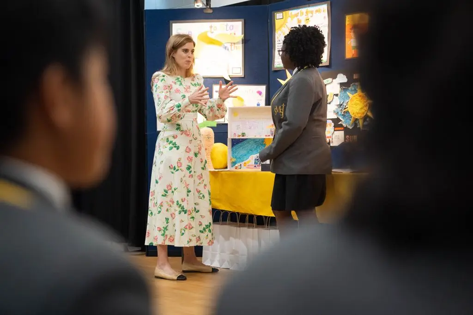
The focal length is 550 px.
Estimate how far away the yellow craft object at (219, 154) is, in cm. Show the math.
Edges: (219, 142), (219, 169)
Physical size ≈ 19.2 cm
Size in the image = 169 − 142 = 27 px
Distance = focal length × physical size ÷ size in the image = 550 × 19.2 ÷ 27 = 391.1 cm
